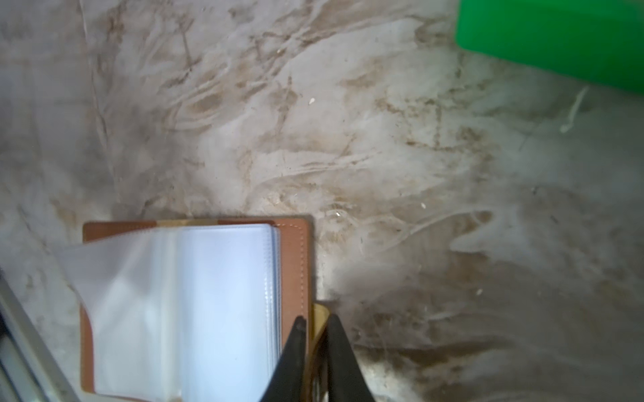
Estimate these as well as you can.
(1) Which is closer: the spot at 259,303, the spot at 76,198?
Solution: spot at 259,303
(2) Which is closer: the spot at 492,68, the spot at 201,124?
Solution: spot at 492,68
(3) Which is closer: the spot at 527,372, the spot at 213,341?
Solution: spot at 527,372
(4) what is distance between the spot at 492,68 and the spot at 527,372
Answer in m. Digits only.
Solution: 0.118
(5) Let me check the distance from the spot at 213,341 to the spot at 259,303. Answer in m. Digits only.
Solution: 0.036
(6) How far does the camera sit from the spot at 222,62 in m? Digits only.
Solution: 0.143
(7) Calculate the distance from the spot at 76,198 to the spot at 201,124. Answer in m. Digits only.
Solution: 0.135
